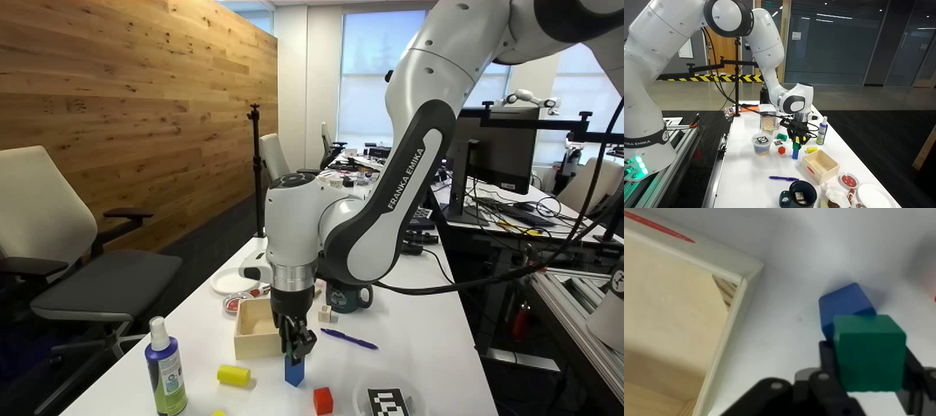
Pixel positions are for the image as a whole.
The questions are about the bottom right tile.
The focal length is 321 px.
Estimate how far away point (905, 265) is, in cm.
21.6
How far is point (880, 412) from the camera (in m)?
0.256
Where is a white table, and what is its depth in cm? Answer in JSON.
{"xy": [785, 348], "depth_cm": 24.0}
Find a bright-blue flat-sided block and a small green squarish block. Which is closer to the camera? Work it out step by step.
Bright-blue flat-sided block: at (844, 302), depth ≈ 19.3 cm
Small green squarish block: at (871, 354), depth ≈ 14.2 cm
Comparison: 14.2 < 19.3
Closer: small green squarish block
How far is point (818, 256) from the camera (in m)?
0.216
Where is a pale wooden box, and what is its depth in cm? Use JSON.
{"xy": [724, 348], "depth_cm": 17.1}
